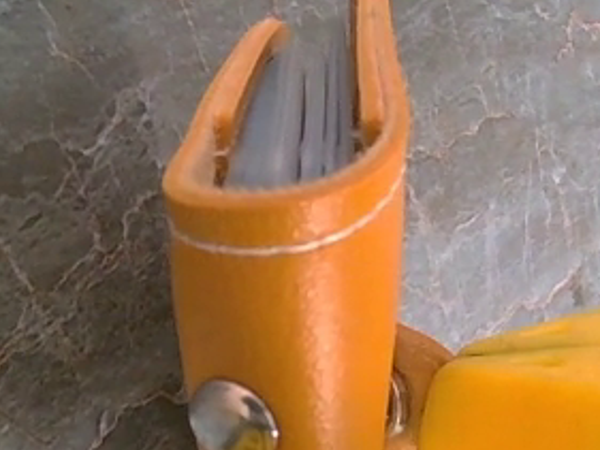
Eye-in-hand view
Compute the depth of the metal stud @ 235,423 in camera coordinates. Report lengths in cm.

5.2 cm

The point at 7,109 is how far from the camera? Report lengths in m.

0.112 m

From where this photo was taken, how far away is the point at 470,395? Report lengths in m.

0.099 m

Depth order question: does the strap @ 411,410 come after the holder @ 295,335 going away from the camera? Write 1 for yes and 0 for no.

1

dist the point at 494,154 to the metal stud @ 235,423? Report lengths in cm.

16.1 cm

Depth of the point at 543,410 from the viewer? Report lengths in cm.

8.9 cm

